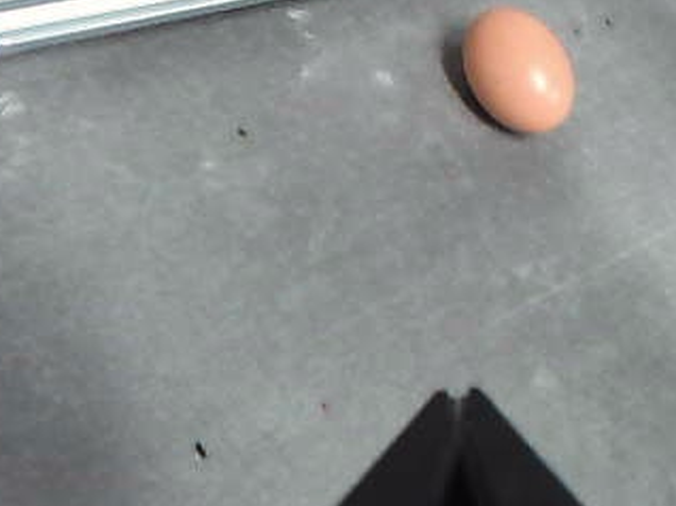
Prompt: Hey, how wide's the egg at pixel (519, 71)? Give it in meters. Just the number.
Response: 0.049

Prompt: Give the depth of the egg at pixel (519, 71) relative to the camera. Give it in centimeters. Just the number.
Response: 40.9

